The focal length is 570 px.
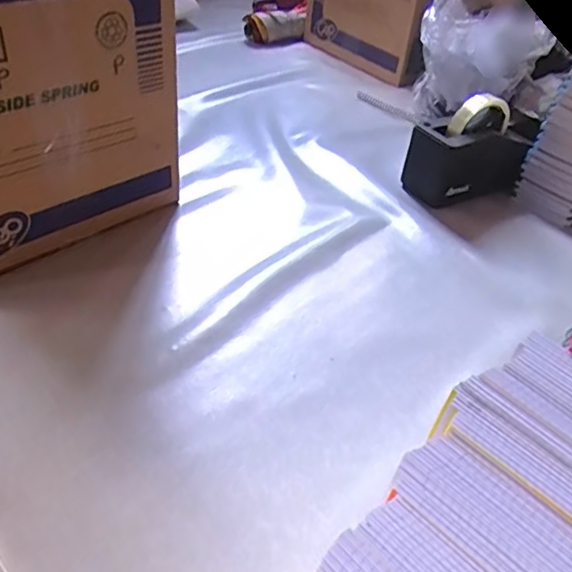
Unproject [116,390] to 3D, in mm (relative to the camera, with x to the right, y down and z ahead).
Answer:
(-144, 89, 486)

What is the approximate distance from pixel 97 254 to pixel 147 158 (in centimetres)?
11.8

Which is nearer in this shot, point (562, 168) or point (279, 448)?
point (279, 448)

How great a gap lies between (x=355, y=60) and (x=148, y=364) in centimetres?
80.9

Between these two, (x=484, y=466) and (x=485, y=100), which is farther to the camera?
(x=485, y=100)

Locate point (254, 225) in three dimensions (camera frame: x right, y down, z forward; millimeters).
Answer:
(-40, -77, 729)

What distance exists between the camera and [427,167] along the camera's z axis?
2.390 ft

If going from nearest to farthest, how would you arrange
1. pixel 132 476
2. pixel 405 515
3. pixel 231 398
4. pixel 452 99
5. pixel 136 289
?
pixel 405 515
pixel 132 476
pixel 231 398
pixel 136 289
pixel 452 99

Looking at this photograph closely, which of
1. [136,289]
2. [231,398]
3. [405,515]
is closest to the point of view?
[405,515]

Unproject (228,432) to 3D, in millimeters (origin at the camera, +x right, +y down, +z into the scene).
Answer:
(-46, 117, 458)

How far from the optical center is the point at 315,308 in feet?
1.884

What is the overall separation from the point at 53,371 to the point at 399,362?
311 mm

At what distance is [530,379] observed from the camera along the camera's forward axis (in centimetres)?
42.7

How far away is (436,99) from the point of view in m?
0.886

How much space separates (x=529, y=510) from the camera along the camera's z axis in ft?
1.132

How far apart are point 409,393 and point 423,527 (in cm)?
18.6

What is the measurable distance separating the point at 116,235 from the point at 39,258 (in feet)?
0.282

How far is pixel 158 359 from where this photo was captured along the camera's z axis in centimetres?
51.5

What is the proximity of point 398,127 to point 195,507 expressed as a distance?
707 mm

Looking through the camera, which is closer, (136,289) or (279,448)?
(279,448)

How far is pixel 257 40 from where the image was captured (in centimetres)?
112.1

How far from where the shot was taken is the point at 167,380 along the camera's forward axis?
49.4 centimetres

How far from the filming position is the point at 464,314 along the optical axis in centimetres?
58.9
